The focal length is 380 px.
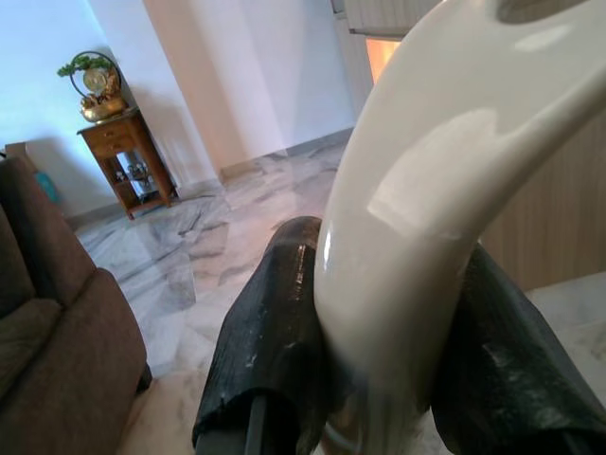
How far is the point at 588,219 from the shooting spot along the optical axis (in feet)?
3.388

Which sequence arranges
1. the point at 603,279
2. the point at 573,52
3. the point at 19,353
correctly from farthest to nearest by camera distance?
1. the point at 603,279
2. the point at 19,353
3. the point at 573,52

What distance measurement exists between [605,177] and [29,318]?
141.9 cm

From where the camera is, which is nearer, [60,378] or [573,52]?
[573,52]

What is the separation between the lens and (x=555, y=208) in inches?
39.60

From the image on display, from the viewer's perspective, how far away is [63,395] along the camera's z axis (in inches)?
34.15

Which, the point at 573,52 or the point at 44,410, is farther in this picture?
the point at 44,410

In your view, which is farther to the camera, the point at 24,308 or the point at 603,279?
the point at 603,279

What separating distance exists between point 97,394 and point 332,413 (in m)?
1.093

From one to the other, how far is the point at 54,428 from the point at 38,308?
266mm

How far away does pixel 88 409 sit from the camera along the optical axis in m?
0.915

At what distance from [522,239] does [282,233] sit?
45.33 inches

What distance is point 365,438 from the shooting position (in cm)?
6.8

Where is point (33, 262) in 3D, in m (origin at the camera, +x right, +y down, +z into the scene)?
(-0.638, 0.100, 0.909)

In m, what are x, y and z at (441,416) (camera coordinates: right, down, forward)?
(0.022, 0.031, 0.060)

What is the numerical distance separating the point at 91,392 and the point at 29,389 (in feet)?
0.459

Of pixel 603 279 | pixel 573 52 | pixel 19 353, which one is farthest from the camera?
pixel 603 279

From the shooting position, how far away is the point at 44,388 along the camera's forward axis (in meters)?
0.842

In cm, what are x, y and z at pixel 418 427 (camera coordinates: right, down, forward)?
(2.2, 3.9, 7.1)

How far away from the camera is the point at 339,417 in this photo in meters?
0.067

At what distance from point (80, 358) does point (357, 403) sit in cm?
105.7

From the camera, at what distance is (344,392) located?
0.063 m

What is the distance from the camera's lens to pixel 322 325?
6.0 centimetres
